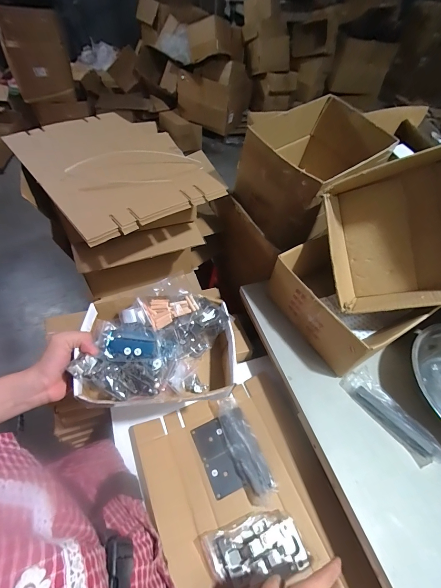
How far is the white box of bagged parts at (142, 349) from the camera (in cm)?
47.8
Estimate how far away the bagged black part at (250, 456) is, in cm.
53.8
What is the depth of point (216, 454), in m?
0.537
